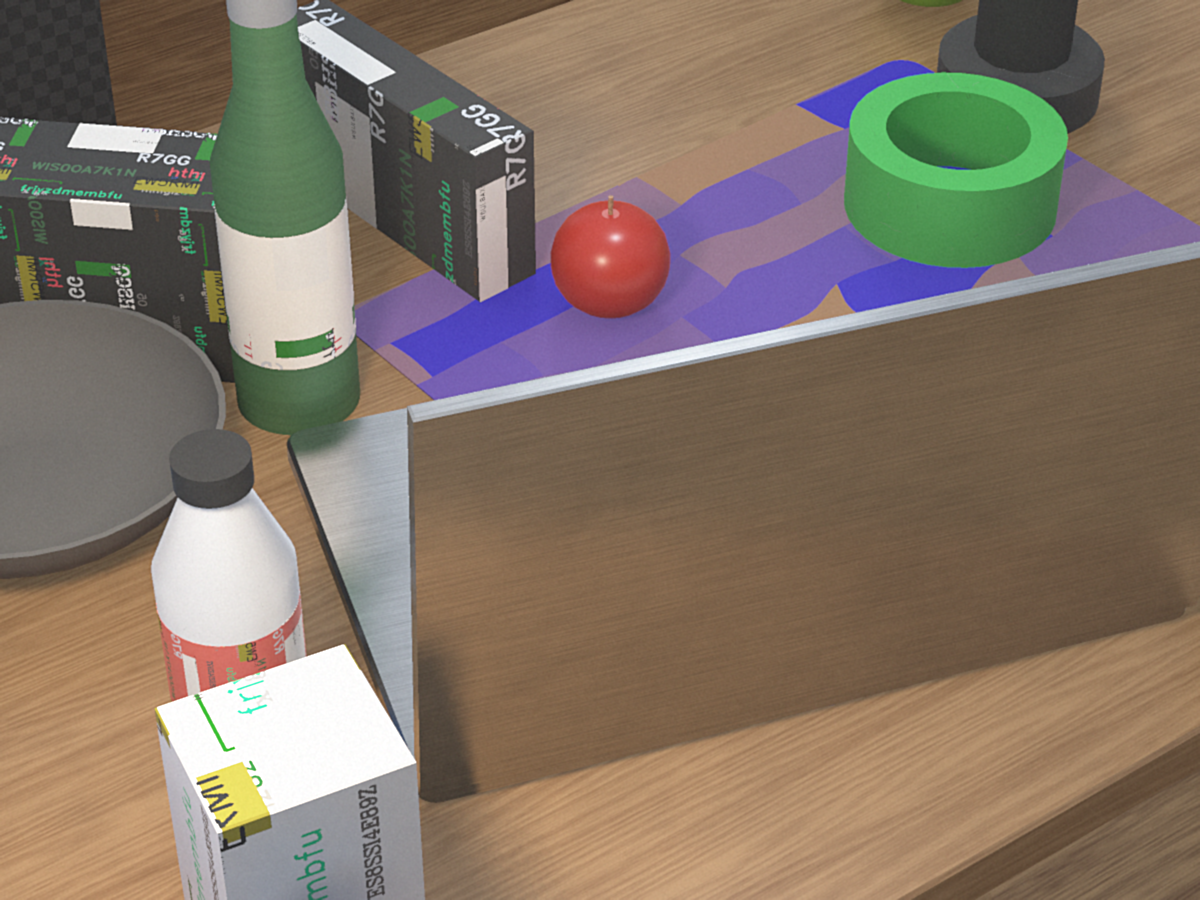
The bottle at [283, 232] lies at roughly one hundred thirteen centimetres from the camera.
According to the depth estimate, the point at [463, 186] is one hundred twenty-five centimetres from the camera.
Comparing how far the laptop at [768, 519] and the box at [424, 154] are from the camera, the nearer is the laptop.
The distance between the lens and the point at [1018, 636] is one hundred eight centimetres.
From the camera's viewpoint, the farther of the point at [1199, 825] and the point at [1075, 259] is the point at [1199, 825].
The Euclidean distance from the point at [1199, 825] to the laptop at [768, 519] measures one hundred thirteen centimetres.
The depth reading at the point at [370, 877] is eighty-nine centimetres.
